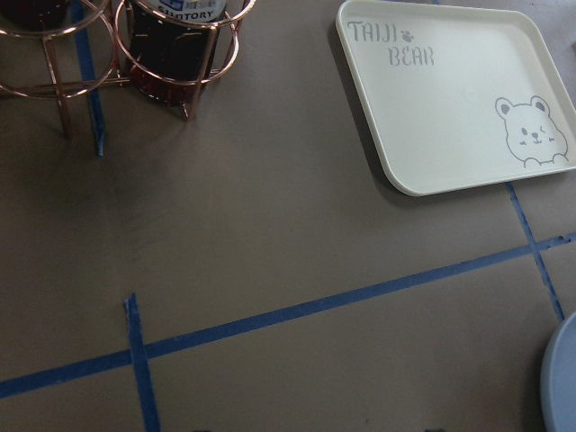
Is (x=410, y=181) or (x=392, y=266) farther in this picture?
(x=410, y=181)

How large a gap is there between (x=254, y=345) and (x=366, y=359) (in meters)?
0.095

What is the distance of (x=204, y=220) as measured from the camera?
1.066 ft

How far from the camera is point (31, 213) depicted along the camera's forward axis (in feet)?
0.933

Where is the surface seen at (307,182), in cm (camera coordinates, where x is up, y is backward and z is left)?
(3.2, -36.7, -1.7)

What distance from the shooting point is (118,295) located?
0.946ft

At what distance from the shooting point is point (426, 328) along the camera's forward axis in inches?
14.42

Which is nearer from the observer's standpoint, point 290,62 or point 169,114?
point 169,114

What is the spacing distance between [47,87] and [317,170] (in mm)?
221

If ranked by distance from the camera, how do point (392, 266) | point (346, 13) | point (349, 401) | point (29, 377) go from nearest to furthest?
point (29, 377) < point (349, 401) < point (392, 266) < point (346, 13)

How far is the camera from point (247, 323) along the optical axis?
0.313m

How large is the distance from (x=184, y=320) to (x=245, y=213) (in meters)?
0.095

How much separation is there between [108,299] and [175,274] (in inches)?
1.85

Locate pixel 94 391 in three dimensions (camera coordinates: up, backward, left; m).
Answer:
(-0.111, -0.267, 0.124)

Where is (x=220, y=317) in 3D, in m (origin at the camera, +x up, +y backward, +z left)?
(-0.073, -0.308, 0.050)

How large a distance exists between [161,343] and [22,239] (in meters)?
0.115

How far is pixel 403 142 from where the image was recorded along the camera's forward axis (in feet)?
1.365

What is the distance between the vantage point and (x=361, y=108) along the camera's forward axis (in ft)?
1.358

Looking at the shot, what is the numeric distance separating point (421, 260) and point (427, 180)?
82mm

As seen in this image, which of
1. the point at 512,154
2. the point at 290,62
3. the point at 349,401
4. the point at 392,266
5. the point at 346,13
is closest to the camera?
the point at 349,401

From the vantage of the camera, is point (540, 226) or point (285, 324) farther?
point (540, 226)

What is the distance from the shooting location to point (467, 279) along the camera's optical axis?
0.398m

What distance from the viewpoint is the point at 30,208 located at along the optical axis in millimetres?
285
